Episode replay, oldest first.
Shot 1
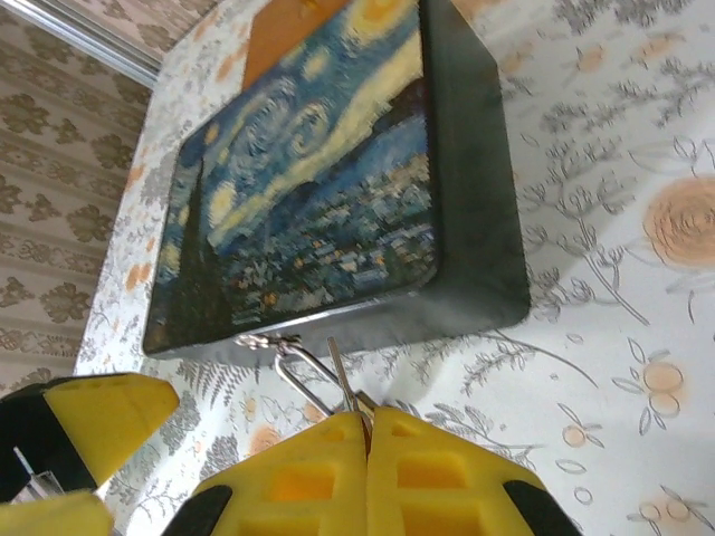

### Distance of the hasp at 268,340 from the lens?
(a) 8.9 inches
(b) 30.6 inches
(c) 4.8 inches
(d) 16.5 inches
a

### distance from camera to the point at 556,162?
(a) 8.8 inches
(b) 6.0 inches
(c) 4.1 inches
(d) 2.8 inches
a

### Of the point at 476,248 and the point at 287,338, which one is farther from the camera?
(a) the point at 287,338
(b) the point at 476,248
a

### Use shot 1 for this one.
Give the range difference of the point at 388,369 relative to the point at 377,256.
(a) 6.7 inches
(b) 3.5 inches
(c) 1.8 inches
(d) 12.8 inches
b

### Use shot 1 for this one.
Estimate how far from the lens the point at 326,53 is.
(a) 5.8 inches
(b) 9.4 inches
b

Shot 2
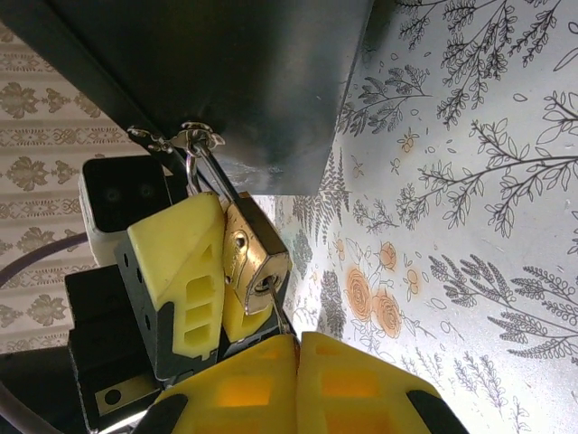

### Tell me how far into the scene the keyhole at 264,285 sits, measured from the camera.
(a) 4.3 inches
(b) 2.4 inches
a

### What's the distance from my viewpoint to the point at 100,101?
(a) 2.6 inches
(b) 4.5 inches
b

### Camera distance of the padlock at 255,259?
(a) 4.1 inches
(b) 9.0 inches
a

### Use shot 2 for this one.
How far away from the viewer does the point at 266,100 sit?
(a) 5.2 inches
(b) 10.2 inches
a

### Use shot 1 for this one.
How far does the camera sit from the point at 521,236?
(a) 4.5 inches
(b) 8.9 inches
b

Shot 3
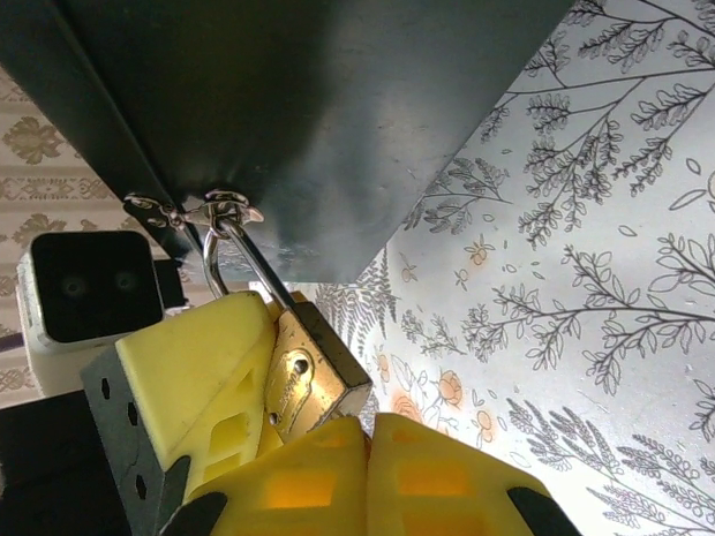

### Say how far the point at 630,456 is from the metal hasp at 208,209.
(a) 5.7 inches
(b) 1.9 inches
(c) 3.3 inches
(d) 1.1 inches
a

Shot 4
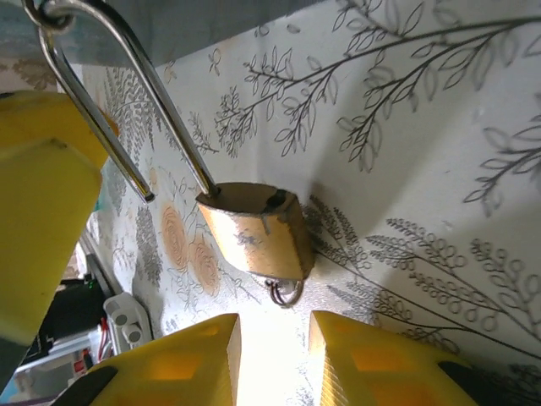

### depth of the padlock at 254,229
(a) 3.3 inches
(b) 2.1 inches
a

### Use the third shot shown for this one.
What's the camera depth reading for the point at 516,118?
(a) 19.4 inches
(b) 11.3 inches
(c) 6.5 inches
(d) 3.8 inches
c

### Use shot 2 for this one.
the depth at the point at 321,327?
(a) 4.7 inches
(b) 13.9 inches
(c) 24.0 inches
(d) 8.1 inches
b

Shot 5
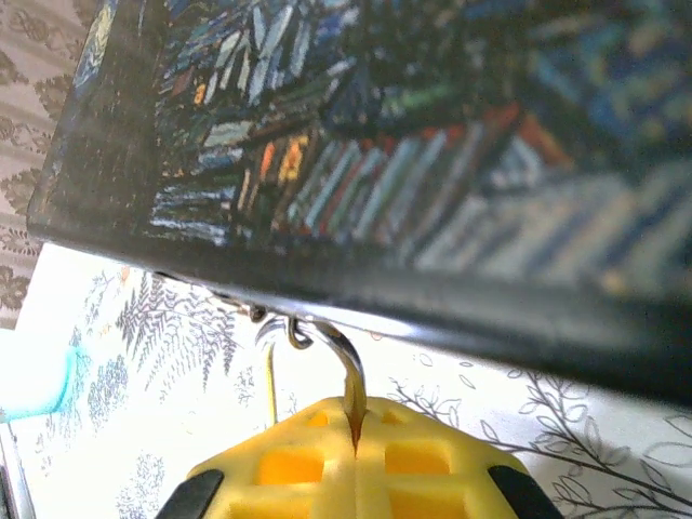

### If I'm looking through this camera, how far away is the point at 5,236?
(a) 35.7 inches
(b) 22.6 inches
b

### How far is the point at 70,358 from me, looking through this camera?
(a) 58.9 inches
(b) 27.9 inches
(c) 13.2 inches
c

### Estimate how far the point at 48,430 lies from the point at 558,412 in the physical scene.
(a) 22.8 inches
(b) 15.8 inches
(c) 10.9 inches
b

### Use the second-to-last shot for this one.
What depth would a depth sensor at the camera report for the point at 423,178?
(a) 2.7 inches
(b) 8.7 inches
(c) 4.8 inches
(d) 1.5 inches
a

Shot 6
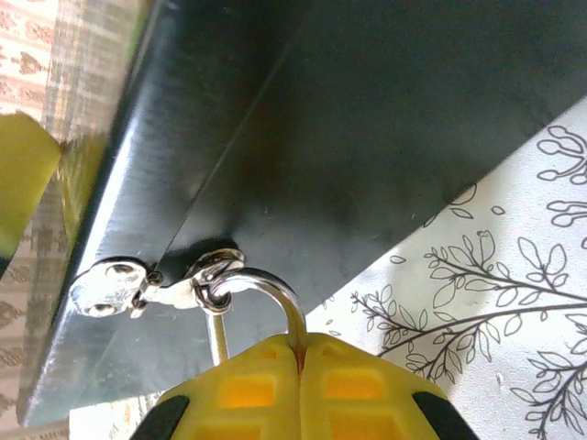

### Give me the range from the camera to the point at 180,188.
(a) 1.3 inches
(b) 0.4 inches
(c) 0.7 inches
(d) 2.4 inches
d

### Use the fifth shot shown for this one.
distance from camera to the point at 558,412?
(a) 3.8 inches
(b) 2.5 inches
a

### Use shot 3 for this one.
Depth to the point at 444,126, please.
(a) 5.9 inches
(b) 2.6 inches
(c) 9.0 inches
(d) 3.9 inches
d

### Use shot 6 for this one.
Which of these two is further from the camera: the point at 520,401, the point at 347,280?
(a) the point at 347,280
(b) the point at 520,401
a

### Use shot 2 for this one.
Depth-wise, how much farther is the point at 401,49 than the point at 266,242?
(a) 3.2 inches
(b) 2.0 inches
a

